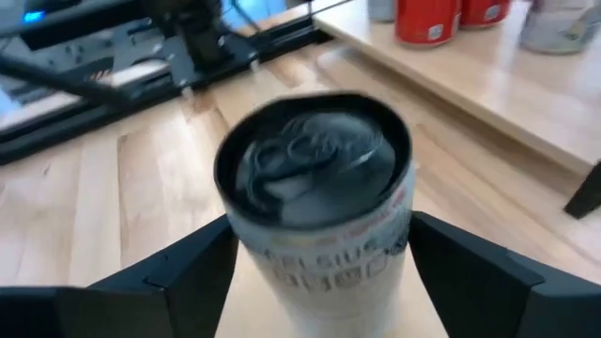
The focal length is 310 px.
How far is the red can @ column 426, row 26 from where the fingertips are (metres)? Leave out the unit. Answer: 0.286
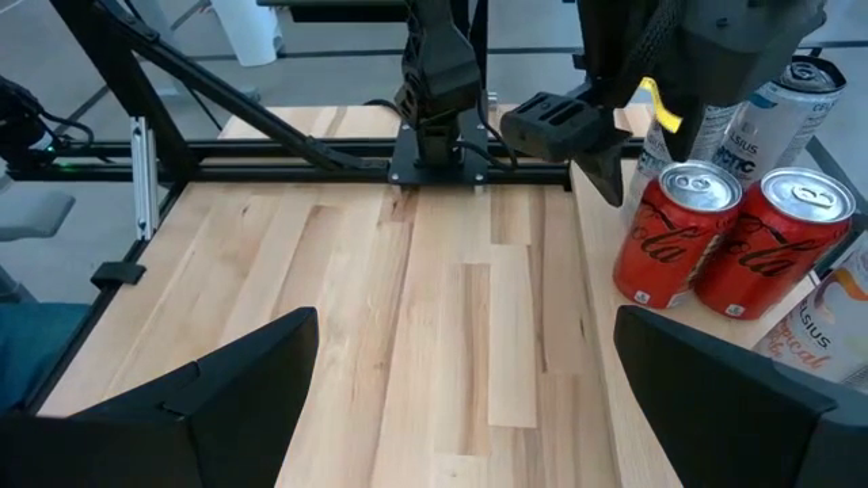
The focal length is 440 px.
How far is the blue canned beverage @ column 781, row 114 from where the fingertips are (metres)? Leave out the unit. Answer: 0.366
